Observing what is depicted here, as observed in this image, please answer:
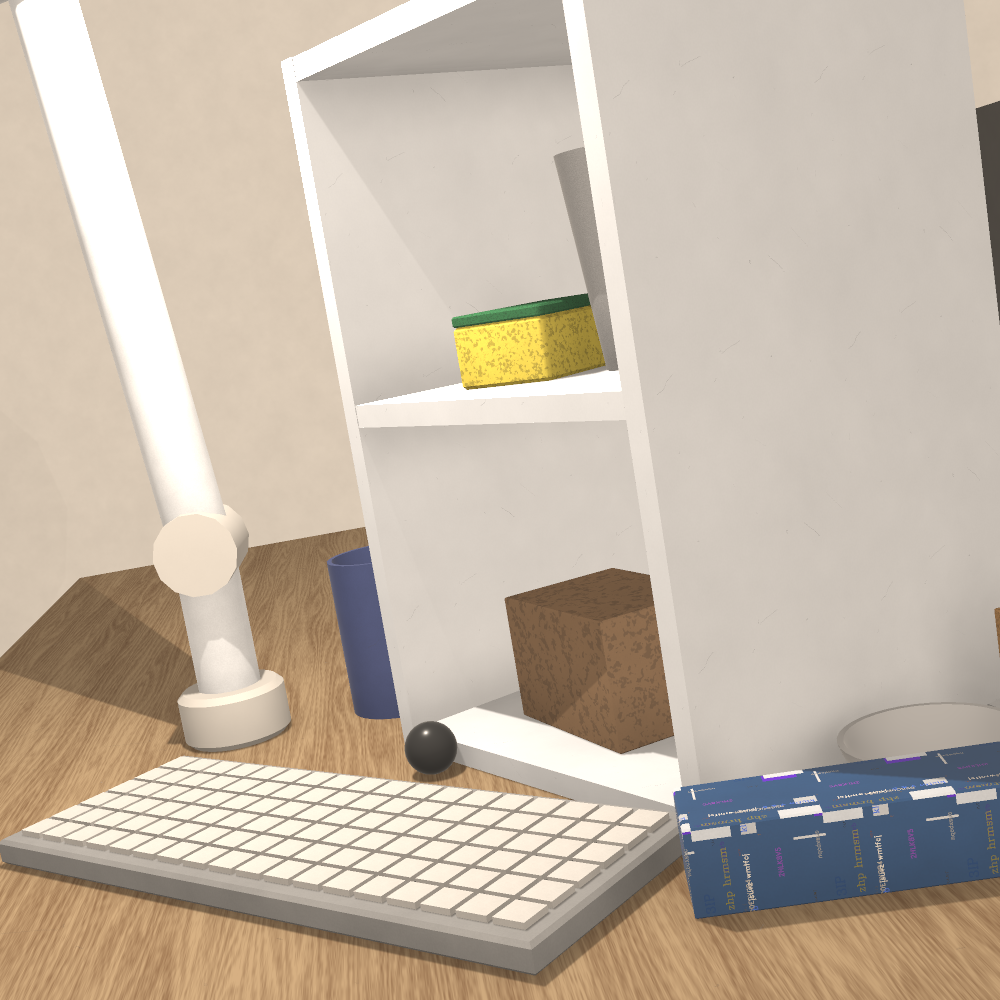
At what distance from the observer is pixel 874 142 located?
2.280 feet

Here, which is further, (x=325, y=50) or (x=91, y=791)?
(x=91, y=791)

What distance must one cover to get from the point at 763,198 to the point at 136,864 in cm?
43.5

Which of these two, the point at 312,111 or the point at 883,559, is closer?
the point at 883,559

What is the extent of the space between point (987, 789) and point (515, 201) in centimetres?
46.8

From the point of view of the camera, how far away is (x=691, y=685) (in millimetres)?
633

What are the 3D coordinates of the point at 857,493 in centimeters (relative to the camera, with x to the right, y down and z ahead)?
(17.4, -0.3, 69.4)

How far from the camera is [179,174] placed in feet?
10.426

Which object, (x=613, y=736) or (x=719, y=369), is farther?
(x=613, y=736)

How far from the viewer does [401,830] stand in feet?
2.207

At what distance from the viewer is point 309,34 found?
314.2 cm

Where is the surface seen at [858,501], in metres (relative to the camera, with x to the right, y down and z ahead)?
(0.175, 0.001, 0.695)

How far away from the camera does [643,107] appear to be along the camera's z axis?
608 mm

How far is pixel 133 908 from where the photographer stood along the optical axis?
0.679m

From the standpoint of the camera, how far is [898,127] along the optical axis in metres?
0.705

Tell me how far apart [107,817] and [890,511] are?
0.439m

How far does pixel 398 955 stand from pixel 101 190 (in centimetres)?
50.9
